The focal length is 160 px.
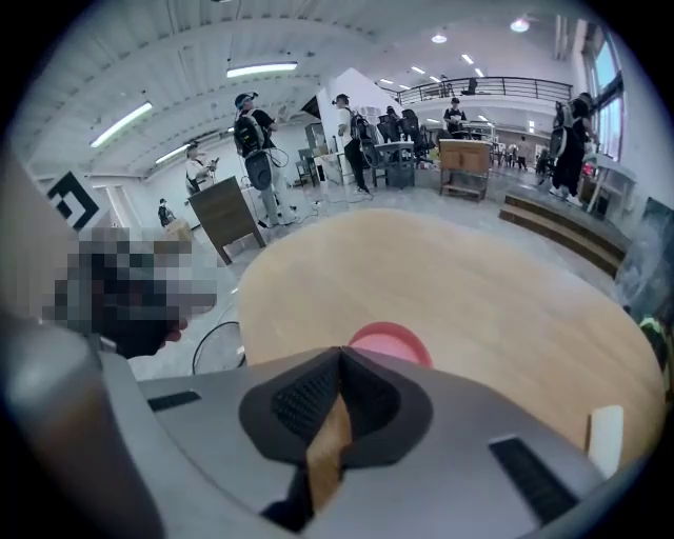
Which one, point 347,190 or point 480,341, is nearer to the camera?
point 480,341

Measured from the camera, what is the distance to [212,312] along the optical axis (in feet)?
2.965

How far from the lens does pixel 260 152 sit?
139.6 cm

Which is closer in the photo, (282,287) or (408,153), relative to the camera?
(282,287)

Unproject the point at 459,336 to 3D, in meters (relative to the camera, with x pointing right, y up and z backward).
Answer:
(0.135, -0.077, -0.149)

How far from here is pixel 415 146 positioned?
92.02 inches

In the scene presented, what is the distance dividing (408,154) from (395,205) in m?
1.392

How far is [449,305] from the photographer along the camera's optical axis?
182 millimetres

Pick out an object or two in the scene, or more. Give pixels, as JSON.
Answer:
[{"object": "pink disc", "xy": [387, 341]}]

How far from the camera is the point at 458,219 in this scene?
1.288m

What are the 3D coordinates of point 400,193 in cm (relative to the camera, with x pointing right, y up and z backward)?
(90.6, 115.8, -220.5)

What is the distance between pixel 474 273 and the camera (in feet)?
0.690

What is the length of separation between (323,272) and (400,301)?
146 millimetres

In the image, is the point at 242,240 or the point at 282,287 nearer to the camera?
the point at 282,287

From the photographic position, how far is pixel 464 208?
4.767ft

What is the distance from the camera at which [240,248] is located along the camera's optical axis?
1.653m

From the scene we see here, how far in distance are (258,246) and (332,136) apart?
3753 millimetres

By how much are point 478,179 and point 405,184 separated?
1.214 meters
